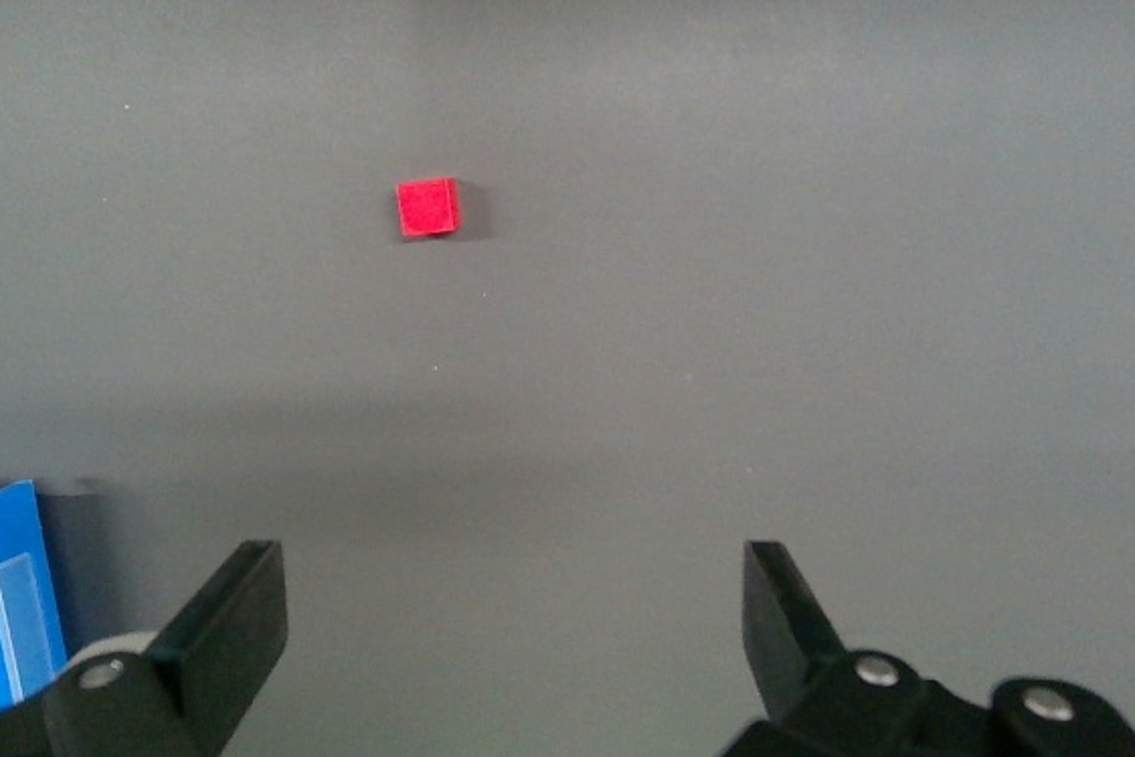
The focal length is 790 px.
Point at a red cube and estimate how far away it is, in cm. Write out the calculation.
Position in the image: (429, 207)
Opposite edges: (399, 211), (458, 205)
Apparent span = √((458 - 399)² + (211 - 205)²) = 59 px
True span ≈ 4.3 cm
Depth = focal length × true span / apparent span = 790 × 4.3 / 59 = 57.6 cm
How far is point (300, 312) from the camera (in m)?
0.589
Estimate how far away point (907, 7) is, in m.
0.548
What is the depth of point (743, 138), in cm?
56.3
